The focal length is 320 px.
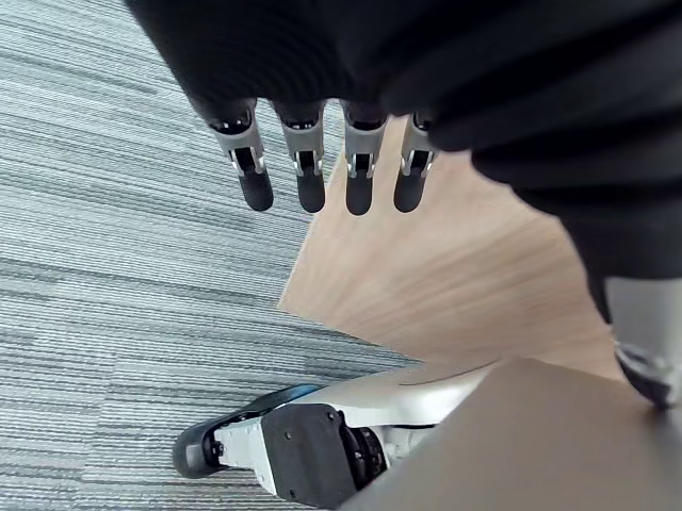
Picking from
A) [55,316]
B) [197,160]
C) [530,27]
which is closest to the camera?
[530,27]

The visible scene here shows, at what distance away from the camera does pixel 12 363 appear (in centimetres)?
38.7

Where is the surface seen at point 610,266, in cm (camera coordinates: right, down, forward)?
(5.0, 0.0, 6.3)

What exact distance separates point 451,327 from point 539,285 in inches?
4.65

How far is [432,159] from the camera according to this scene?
0.415 ft

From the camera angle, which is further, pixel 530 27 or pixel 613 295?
pixel 613 295

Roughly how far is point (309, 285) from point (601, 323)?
0.237 meters

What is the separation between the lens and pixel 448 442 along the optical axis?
0.360 feet

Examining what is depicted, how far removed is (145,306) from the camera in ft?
1.459

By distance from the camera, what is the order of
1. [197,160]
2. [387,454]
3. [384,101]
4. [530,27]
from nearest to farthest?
[530,27] → [384,101] → [387,454] → [197,160]

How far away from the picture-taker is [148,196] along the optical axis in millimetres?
492

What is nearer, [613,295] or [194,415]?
[613,295]

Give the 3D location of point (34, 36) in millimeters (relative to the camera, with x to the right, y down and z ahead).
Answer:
(-522, -379, 521)

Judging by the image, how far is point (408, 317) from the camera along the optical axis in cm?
33.5

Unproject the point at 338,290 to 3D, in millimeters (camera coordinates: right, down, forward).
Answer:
(-12, 24, 315)

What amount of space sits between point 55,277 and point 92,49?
1.320 ft

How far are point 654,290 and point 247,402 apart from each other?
46.2 centimetres

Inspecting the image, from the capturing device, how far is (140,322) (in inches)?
17.19

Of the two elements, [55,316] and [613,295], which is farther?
[55,316]

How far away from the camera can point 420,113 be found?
60 mm

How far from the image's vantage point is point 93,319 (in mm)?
423

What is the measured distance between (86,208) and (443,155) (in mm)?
523

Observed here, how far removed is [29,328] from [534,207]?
559 mm
